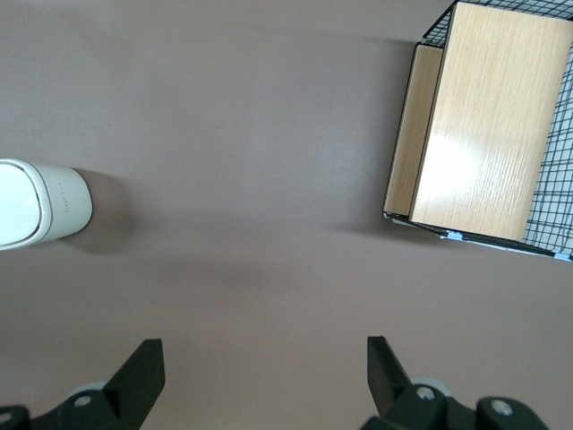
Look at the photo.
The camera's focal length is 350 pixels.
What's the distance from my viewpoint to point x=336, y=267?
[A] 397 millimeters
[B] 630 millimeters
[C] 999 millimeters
B
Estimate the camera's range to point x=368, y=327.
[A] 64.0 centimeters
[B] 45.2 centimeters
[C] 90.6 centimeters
A
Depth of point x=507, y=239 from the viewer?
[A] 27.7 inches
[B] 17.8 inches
B
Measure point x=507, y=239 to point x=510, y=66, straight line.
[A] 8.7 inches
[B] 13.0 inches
A
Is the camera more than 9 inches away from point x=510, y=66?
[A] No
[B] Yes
B
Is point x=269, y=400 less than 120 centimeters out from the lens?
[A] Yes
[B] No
A
